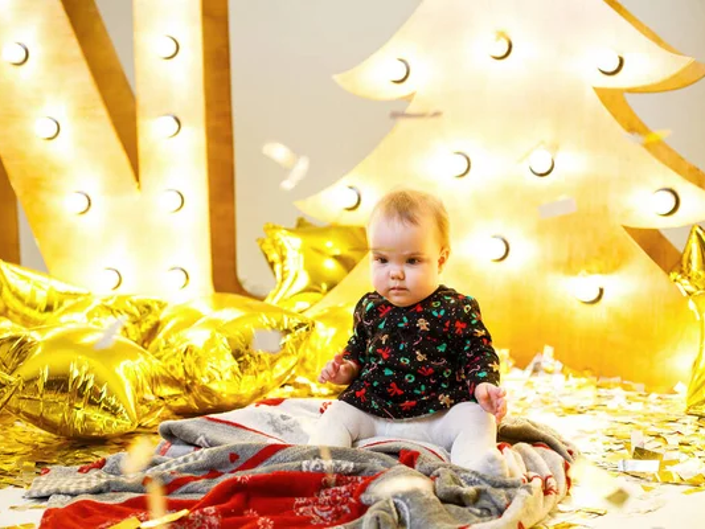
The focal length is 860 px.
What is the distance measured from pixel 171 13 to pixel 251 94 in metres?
0.37

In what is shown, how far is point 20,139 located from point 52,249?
0.37 m

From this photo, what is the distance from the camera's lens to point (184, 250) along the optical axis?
2705 mm

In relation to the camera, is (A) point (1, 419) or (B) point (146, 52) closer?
(A) point (1, 419)

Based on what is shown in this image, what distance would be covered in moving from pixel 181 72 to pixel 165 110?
0.42 ft

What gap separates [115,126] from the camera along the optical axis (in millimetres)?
2885

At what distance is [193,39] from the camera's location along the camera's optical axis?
104 inches

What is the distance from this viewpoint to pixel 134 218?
272 centimetres

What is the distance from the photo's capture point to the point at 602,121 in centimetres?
221

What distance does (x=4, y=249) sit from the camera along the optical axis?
296 cm

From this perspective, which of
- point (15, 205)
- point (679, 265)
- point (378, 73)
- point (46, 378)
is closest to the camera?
point (46, 378)

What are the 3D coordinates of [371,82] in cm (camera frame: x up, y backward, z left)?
(52, -247, -5)

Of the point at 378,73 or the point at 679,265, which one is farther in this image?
the point at 378,73

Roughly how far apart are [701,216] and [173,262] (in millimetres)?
1554

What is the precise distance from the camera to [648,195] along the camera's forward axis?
7.06 feet

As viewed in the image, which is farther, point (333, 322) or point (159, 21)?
point (159, 21)

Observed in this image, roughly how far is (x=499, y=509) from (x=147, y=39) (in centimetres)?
199

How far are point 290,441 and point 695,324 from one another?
1121mm

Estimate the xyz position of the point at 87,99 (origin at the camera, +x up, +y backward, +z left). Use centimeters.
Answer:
(52, -272, 84)

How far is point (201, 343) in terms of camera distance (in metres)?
1.93

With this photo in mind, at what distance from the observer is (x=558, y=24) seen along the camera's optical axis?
2.25 metres

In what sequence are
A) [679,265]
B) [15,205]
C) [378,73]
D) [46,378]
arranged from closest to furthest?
[46,378], [679,265], [378,73], [15,205]

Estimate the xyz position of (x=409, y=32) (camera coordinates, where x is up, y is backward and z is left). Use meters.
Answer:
(0.66, -2.44, -0.16)
